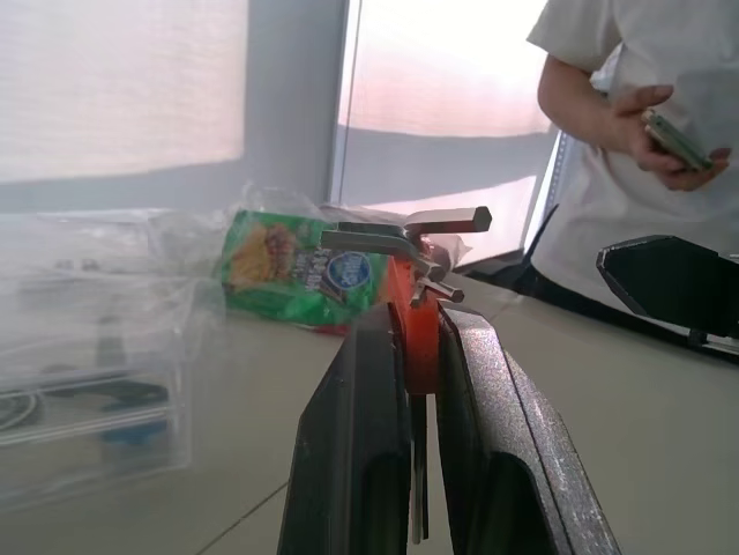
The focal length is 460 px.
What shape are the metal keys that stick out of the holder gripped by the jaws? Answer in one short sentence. They are bent into an L shape.
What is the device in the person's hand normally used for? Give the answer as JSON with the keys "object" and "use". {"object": "phone", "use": "making calls, sending messages and using apps"}
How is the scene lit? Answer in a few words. Bright daylight from behind, through blinds
Identify whichever of pixel (648, 51) and pixel (174, 460) lies farther from the camera. pixel (648, 51)
